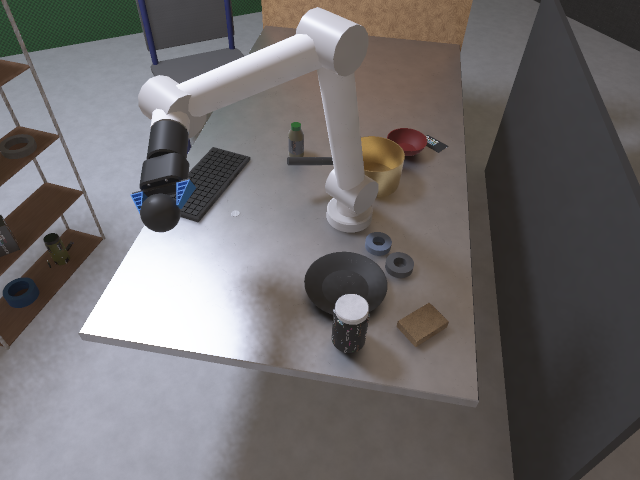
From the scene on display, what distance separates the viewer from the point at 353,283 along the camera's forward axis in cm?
117.6

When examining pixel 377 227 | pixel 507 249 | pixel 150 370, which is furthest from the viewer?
pixel 507 249

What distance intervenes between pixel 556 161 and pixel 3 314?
2.027m

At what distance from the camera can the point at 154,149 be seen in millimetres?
882

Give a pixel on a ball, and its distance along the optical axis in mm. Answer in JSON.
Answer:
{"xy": [160, 213], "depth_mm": 815}

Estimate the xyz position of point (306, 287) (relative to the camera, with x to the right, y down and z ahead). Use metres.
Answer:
(-0.031, 0.110, 1.138)

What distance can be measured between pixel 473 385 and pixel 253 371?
3.027 ft

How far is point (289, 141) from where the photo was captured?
4.867 feet

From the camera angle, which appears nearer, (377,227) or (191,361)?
(377,227)

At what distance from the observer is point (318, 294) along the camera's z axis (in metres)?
1.144

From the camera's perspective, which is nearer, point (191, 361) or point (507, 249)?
point (191, 361)

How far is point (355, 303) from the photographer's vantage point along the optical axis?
991 mm

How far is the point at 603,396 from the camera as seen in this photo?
1.039 meters

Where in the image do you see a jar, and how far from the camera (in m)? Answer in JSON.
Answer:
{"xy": [350, 323], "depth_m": 0.968}

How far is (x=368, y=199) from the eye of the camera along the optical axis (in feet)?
4.112

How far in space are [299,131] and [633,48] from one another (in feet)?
11.032

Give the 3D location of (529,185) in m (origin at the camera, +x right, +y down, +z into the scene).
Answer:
(0.748, -0.194, 1.756)

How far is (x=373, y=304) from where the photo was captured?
3.660ft

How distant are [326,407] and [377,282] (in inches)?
26.41
